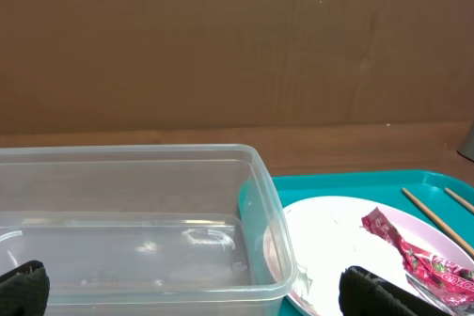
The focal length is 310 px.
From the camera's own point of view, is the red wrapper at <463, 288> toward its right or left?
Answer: Right
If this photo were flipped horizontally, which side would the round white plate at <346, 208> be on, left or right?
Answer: Left
